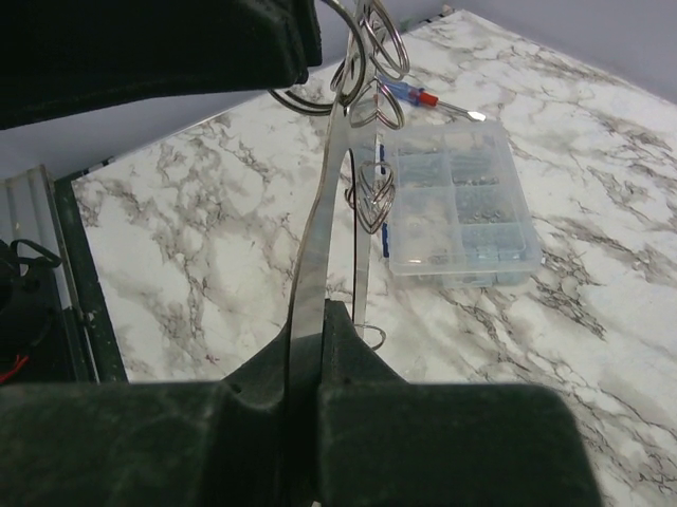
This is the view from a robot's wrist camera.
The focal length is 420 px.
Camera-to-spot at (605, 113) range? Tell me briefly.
I'd say 20.7 inches.

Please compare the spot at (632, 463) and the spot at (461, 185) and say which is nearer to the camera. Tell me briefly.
The spot at (632, 463) is nearer.

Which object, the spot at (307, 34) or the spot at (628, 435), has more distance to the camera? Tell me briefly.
The spot at (628, 435), I'd say.

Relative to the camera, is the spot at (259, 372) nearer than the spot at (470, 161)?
yes

